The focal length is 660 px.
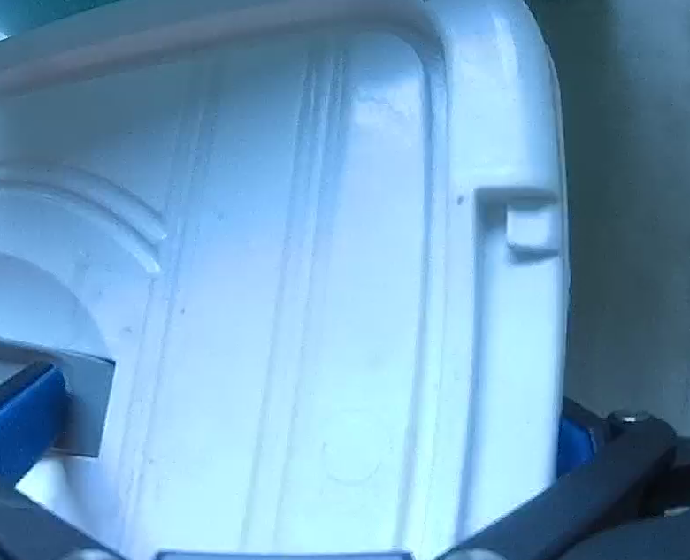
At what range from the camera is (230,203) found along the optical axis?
0.415ft

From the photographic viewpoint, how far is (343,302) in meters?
0.11

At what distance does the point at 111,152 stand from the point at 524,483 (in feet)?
0.37

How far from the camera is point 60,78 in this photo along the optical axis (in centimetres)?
15.9

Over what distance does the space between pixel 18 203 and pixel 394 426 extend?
0.12 m

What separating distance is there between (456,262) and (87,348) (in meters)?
0.08

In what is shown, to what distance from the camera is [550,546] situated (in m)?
0.06

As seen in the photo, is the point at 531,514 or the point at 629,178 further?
the point at 629,178

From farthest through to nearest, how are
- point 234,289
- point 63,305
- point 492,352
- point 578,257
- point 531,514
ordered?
1. point 578,257
2. point 63,305
3. point 234,289
4. point 492,352
5. point 531,514

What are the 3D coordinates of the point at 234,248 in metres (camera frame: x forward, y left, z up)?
(0.124, 0.021, 0.006)

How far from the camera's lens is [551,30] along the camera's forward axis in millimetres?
233

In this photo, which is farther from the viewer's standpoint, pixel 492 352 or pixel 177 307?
pixel 177 307

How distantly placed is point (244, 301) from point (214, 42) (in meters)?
0.06

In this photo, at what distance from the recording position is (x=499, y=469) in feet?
0.31

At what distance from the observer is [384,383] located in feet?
0.35

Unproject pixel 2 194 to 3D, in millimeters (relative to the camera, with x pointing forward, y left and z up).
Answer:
(160, 92, 22)

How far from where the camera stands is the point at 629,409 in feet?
0.62

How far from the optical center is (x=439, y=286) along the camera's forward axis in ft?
0.35

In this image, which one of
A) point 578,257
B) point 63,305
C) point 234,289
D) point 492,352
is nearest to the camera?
point 492,352

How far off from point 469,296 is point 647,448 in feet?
0.12

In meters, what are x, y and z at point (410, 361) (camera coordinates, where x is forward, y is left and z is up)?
(0.105, -0.010, -0.013)

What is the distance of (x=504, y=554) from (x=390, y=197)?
0.07m

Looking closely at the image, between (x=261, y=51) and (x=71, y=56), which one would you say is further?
(x=71, y=56)
